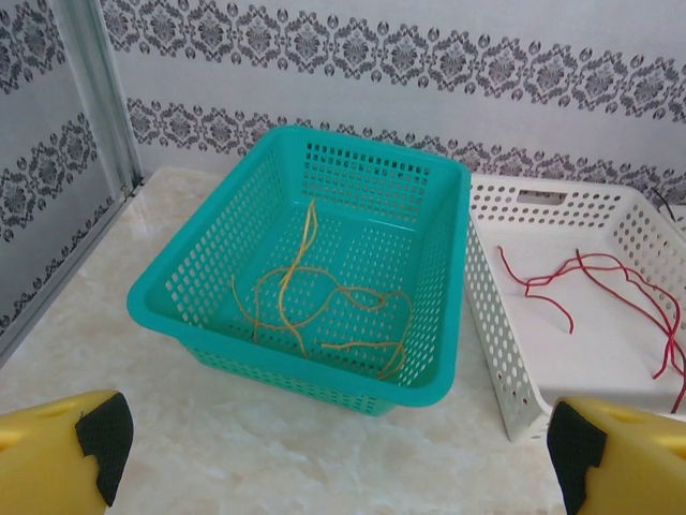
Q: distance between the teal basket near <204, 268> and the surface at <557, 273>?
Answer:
43.7 cm
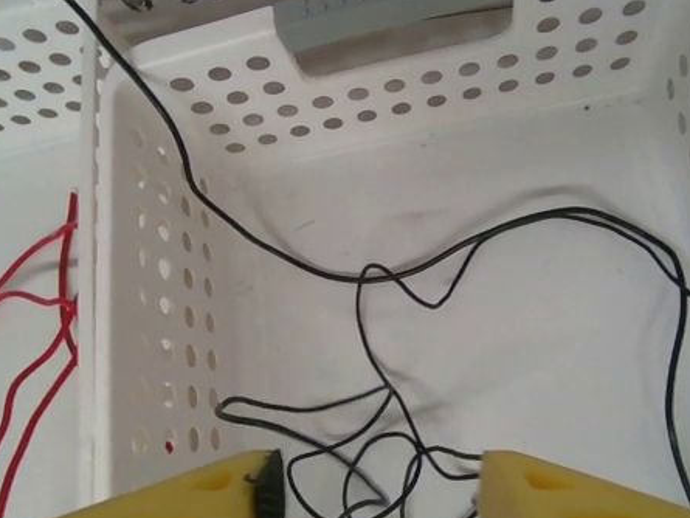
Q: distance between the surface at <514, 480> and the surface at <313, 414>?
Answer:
17.4 cm
